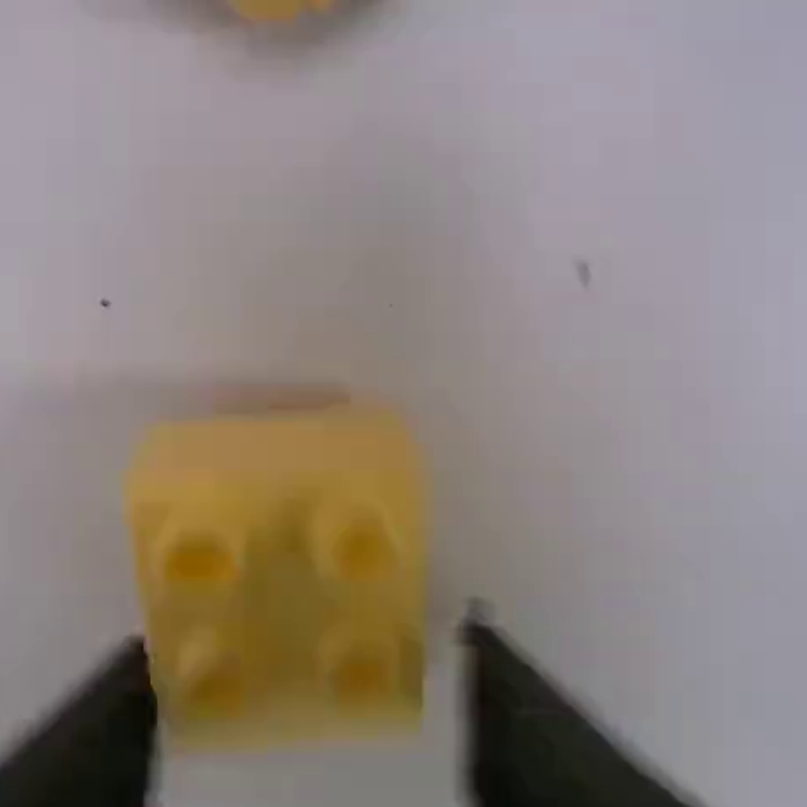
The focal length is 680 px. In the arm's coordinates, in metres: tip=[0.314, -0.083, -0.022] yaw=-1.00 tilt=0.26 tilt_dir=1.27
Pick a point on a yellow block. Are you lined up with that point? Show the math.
Yellow block: at (280, 571)
Going straight down, the gripper lands at: (313, 666)
Gap right in the picture ~ 0.000 m
Gap up in the picture ~ 0.024 m
Picture right, in the arm's axes = (cos(yaw), sin(yaw)) = (cos(-1.00), sin(-1.00)) = (0.540, -0.841)
Picture up, in the arm's axes = (-sin(yaw), cos(yaw)) = (0.841, 0.540)
Move = gap right * picture right + gap up * picture up = 0.000 * (0.540, -0.841) + 0.024 * (0.841, 0.540) = (0.020, 0.013) m
New position = tip + move = (0.314, -0.083) + (0.020, 0.013) = (0.334, -0.070) m
Length of the move = sqrt(0.020**2 + 0.013**2) = 0.024 m
Lined up (within 0.02 m)? 0.024 >= 0.02, so no
